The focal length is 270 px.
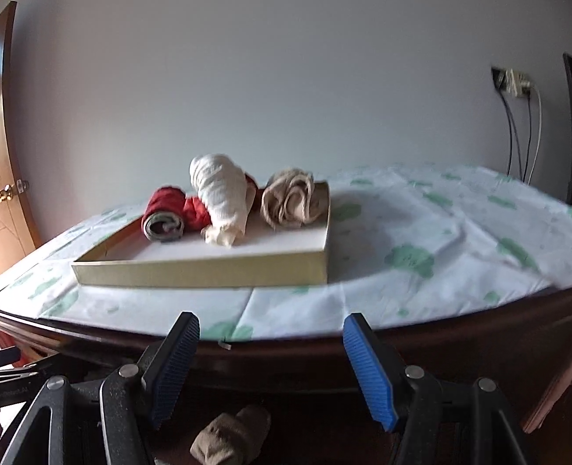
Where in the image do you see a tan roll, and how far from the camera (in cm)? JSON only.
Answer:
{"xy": [232, 436], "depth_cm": 19.6}

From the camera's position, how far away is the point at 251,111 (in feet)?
2.082

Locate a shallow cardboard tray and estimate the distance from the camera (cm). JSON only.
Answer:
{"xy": [201, 271], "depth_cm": 21.8}

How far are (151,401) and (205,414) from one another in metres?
0.250

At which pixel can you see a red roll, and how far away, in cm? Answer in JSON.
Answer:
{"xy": [166, 214], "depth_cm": 33.9}

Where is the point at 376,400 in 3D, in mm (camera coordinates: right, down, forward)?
(30, 52, 70)

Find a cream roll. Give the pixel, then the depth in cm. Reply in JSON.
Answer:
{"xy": [223, 199], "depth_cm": 32.2}

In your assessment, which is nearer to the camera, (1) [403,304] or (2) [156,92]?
(1) [403,304]

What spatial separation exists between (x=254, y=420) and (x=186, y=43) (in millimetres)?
820

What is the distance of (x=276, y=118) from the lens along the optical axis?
637 millimetres

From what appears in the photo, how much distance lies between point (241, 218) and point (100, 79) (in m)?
0.762

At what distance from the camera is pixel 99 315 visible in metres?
0.194

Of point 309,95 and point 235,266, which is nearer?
point 235,266

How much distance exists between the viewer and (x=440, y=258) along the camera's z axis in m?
0.205

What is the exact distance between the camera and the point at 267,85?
0.606 m

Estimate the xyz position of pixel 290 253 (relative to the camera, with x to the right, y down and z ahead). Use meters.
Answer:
(0.003, 0.016, 0.200)

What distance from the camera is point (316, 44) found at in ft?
1.813

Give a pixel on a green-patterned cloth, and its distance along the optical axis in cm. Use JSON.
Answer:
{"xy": [443, 230], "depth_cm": 25.7}

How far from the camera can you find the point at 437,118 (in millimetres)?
591

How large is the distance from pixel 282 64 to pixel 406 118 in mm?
340

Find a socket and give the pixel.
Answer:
[513, 85]

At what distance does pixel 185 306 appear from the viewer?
0.200 meters

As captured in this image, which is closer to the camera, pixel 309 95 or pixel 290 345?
pixel 290 345
